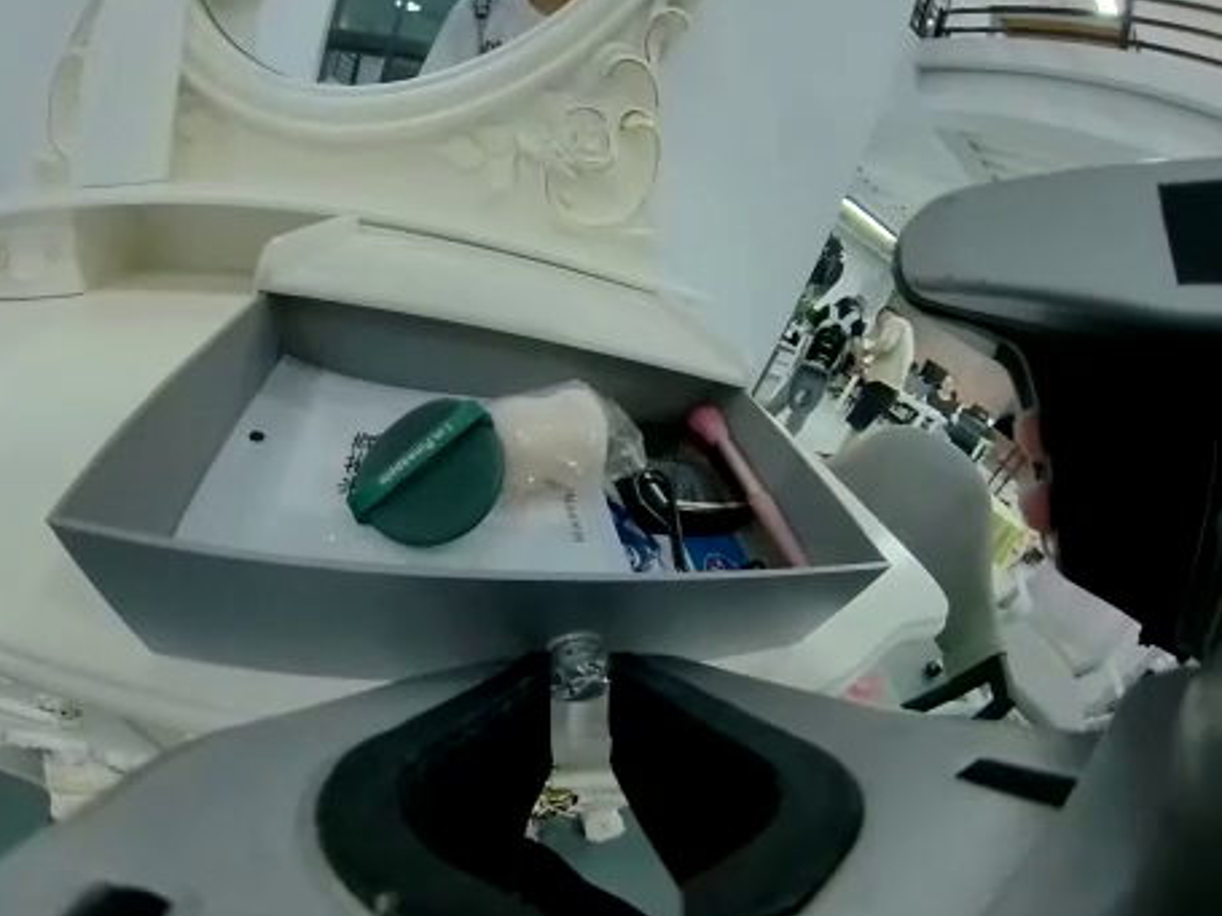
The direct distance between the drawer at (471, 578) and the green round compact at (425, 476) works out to 5.3 centimetres.
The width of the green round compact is 5.9 centimetres.
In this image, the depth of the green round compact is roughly 13.6 centimetres.
